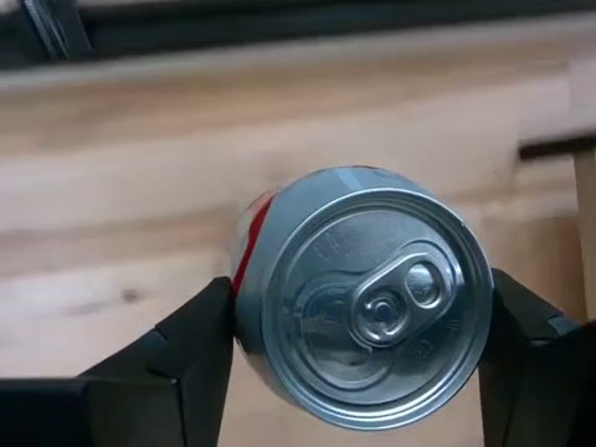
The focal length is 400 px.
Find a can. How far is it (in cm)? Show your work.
Position in the image: (361, 281)
Endpoints: (233, 282), (489, 314)
Apparent span = √((489 - 233)² + (314 - 282)²) = 258 px
Real span ≈ 5.3 cm
Distance from the camera = focal length × real span / apparent span = 400 × 5.3 / 258 = 8.2 cm
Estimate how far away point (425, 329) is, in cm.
8.4
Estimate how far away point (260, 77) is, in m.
0.195
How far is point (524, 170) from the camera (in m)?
0.225
